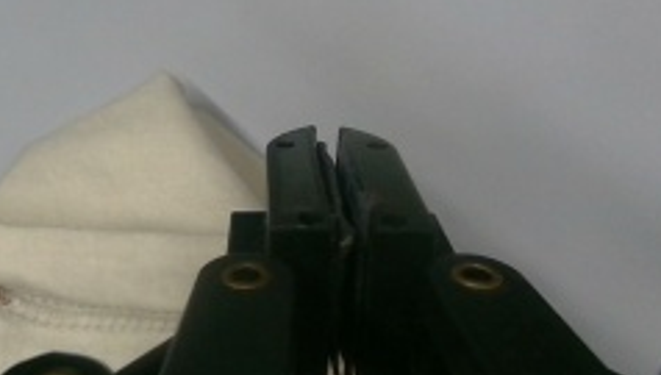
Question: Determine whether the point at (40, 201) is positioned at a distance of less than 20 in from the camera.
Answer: yes

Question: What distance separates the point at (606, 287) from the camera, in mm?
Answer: Its depth is about 161 mm.

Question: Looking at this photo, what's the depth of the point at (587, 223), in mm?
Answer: Estimated at 168 mm.

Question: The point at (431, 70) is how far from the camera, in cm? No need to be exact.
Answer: The camera is 19 cm from the point at (431, 70).

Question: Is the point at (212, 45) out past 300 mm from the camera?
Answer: no

